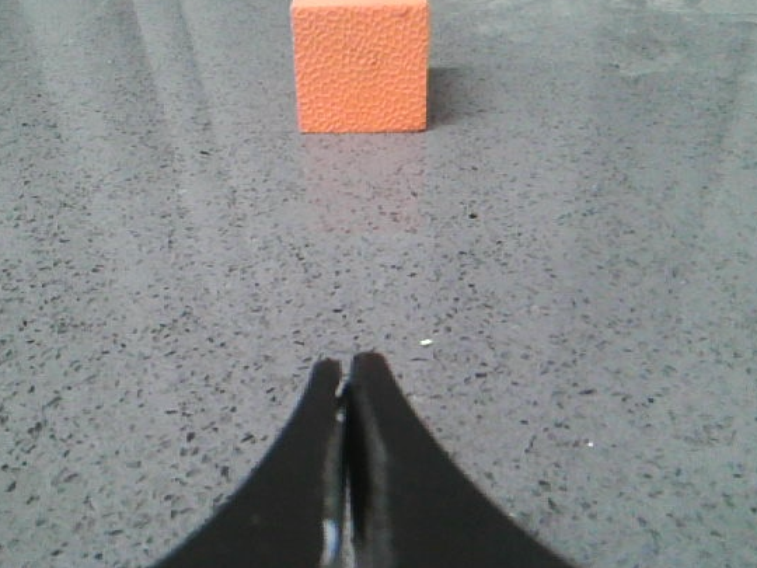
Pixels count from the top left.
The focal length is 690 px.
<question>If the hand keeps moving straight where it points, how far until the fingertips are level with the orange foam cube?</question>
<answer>21.0 centimetres</answer>
